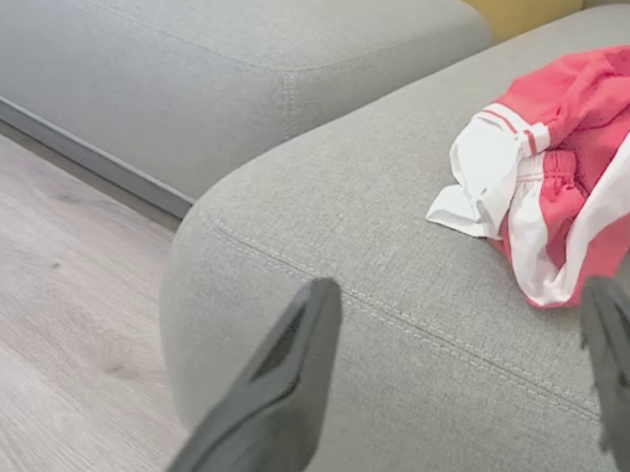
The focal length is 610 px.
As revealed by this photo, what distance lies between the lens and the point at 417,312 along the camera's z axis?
1.317 feet

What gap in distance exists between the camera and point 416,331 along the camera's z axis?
15.59 inches

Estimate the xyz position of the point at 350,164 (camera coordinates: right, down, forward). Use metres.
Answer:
(0.031, -0.063, 0.537)

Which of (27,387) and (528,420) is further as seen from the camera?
(27,387)

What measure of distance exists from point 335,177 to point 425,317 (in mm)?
169

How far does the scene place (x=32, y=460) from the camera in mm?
718

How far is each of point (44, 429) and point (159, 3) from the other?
1.854 feet

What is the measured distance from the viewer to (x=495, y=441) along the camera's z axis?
358mm

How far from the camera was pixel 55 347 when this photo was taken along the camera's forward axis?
0.849 m

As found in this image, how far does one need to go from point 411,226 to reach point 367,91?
40.8 centimetres

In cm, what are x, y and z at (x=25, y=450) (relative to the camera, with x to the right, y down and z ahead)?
(-29.7, 22.6, 72.9)

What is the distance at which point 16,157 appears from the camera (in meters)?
1.235

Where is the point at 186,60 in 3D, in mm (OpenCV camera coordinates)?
(-162, -231, 848)

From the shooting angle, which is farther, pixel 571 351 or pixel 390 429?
pixel 390 429

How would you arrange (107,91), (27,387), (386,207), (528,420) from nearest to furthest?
(528,420)
(386,207)
(27,387)
(107,91)

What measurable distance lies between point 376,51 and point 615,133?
1.744 feet

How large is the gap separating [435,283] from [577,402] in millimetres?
123

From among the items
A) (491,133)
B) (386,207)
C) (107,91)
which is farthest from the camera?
(107,91)

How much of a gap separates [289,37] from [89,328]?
1.504ft

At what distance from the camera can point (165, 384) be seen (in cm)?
79.4

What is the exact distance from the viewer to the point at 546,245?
361 millimetres

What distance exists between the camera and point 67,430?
2.448 feet

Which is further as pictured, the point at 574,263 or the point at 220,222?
the point at 220,222
